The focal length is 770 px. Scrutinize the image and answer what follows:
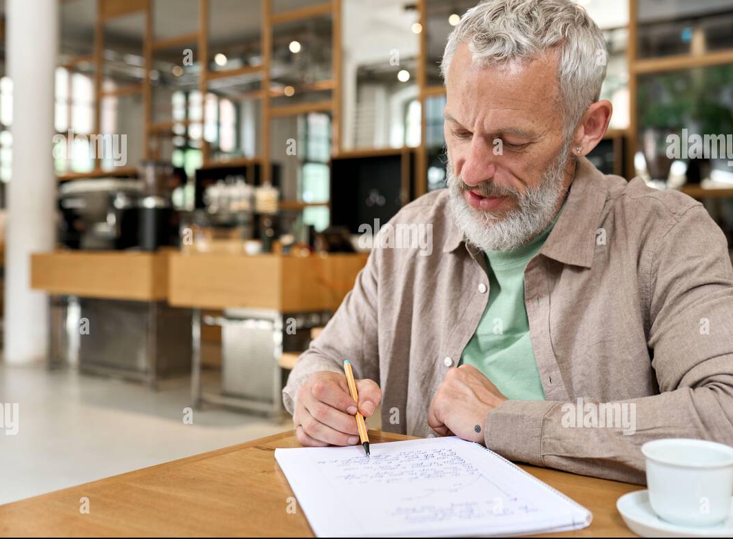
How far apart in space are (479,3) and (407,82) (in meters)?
5.72

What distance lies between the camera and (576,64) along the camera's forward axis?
130 centimetres

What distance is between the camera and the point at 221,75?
332 inches

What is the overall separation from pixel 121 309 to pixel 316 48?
10.8ft

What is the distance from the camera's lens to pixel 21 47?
7.07 meters

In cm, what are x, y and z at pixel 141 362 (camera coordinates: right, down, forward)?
(-168, 69, 585)

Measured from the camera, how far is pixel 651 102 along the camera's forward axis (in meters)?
5.58

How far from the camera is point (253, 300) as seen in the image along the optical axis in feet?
15.1

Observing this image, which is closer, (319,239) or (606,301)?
(606,301)

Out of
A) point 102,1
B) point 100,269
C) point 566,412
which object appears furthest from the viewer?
point 102,1

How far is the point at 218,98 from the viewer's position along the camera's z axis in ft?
28.0

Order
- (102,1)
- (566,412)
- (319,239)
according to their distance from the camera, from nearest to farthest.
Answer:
(566,412), (319,239), (102,1)

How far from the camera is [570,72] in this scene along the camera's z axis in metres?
1.30

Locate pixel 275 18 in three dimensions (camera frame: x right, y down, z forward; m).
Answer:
(-0.93, -2.58, 7.96)

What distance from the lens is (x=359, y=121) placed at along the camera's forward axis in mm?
7301

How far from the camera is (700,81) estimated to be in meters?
5.36

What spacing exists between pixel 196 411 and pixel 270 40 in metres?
4.48

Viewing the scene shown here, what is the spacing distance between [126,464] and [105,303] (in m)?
2.66

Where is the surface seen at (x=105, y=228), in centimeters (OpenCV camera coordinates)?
(-212, -33, 635)

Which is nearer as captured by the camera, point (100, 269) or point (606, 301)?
point (606, 301)

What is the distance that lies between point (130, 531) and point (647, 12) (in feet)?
18.9

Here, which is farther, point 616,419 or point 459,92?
point 459,92

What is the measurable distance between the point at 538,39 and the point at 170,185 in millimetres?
5154
